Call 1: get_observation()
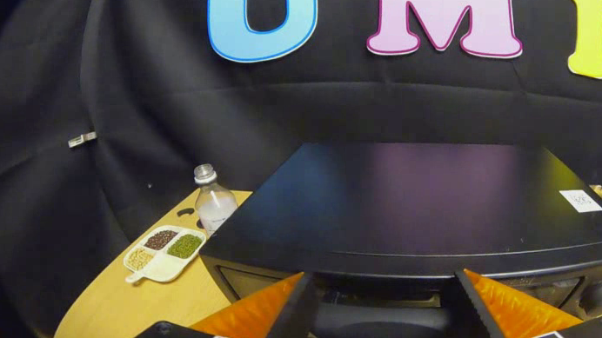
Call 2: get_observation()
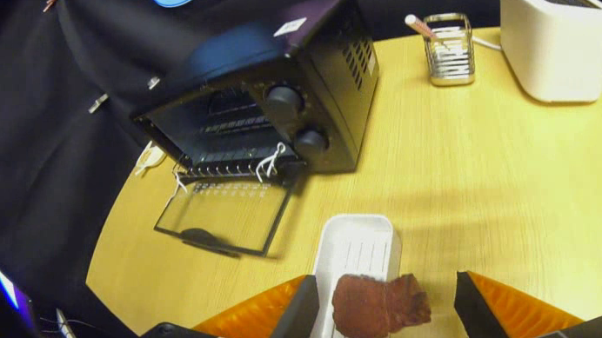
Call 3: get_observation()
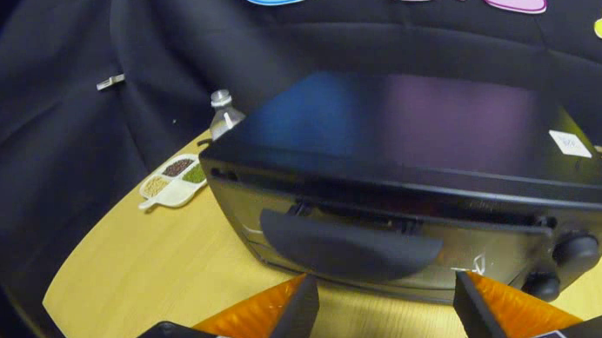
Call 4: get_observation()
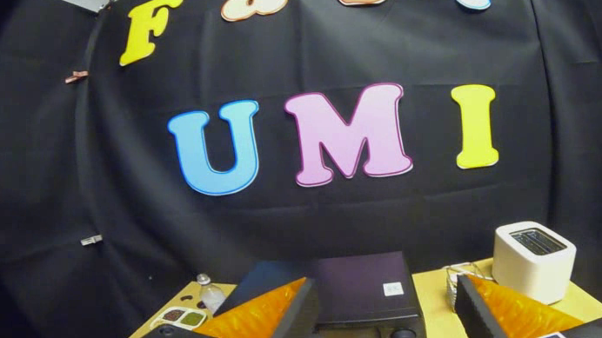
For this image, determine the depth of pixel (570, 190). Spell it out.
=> Six hundred sixty-five millimetres.
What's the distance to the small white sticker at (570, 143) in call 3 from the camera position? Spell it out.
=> One hundred forty-seven millimetres.
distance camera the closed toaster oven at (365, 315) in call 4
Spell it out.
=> Three hundred thirty-five millimetres.
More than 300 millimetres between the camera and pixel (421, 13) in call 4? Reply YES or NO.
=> YES.
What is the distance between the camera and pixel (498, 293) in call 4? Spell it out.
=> Ninety-three millimetres.
